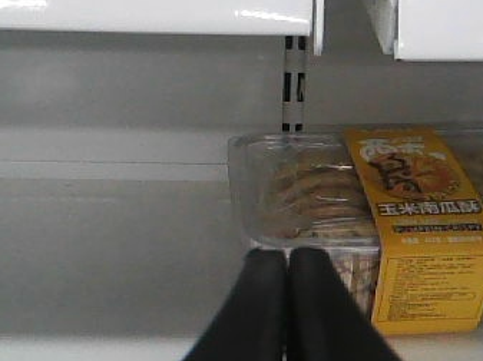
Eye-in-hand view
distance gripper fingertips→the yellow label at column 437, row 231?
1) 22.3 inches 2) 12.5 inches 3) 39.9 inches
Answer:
2) 12.5 inches
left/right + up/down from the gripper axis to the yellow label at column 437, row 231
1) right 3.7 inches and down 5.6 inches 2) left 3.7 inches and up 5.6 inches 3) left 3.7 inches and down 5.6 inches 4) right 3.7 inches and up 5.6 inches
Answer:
1) right 3.7 inches and down 5.6 inches
